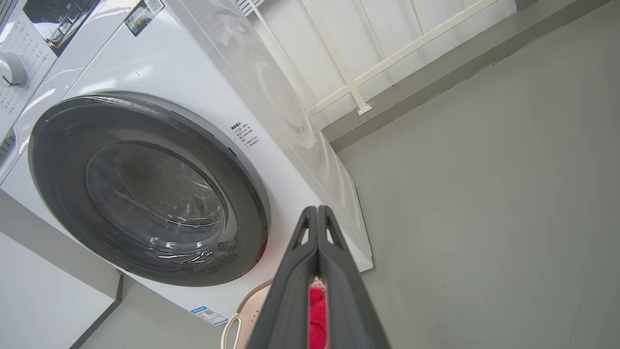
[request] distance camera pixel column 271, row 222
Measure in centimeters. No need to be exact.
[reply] 51 cm
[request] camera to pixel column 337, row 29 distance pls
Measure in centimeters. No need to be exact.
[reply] 107 cm
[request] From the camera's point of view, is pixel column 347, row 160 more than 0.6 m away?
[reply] yes
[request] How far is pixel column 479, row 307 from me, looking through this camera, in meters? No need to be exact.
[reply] 0.41 m
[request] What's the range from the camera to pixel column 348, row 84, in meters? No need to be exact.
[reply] 1.11 m
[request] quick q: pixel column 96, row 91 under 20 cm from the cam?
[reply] no
